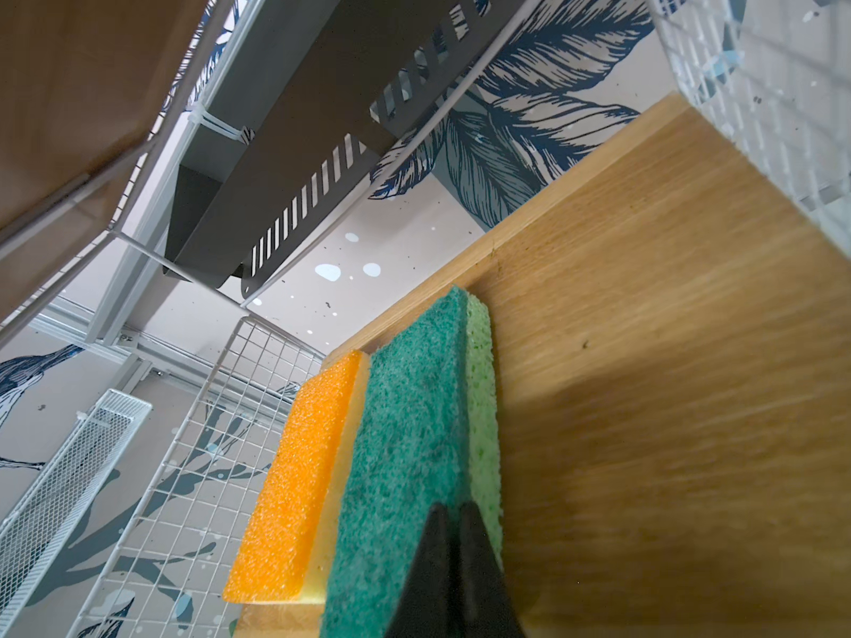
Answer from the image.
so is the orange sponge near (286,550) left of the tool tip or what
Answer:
yes
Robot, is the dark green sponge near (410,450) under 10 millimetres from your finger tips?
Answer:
no
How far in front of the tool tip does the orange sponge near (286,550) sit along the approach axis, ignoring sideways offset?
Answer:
~36 millimetres
